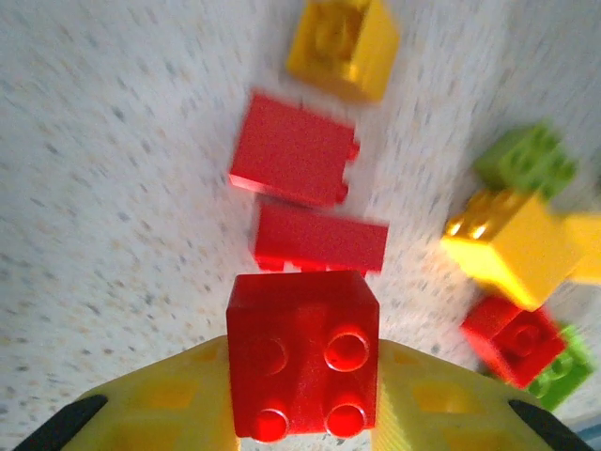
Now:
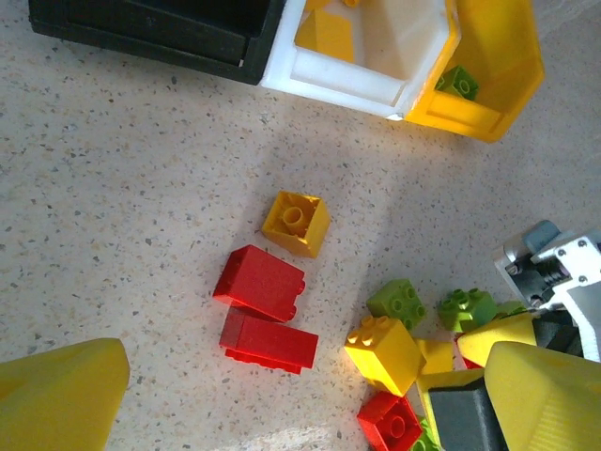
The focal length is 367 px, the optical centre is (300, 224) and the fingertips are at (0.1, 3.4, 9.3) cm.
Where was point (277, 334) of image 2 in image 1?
[326, 228]
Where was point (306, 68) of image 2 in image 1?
out of view
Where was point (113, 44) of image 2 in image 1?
out of view
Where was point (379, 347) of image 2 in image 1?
[499, 238]
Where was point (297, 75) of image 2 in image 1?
out of view
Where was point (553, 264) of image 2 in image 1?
out of view
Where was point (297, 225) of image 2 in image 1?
[338, 54]
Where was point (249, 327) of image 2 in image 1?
[283, 222]
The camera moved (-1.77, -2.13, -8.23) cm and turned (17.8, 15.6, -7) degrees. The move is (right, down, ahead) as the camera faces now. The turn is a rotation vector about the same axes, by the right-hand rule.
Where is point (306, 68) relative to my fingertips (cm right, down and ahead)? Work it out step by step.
Same point in image 1: out of view, so can't triangulate
Depth by eye ≈ 23.5 cm
Right of the camera = (x - centre x) · depth / focal length = (306 - 300) · 23.5 / 367 = 0.4 cm
Down from the camera = (y - centre y) · depth / focal length = (68 - 224) · 23.5 / 367 = -10.0 cm
From the fingertips = (right, down, depth) - fingertips = (0.4, -10.0, 23.5) - (0.1, 3.4, 9.3) = (0.3, -13.4, 14.2) cm
Between the fingers? no
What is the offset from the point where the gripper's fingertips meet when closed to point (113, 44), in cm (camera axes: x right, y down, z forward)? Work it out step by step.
Same point in image 1: out of view, so can't triangulate
Depth by eye ≈ 19.2 cm
Right of the camera ≈ -9.9 cm
Down from the camera ≈ -9.6 cm
From the fingertips = (right, down, depth) - fingertips = (-9.9, -9.6, 19.2) - (0.1, 3.4, 9.3) = (-10.0, -13.0, 9.9) cm
Between the fingers? no
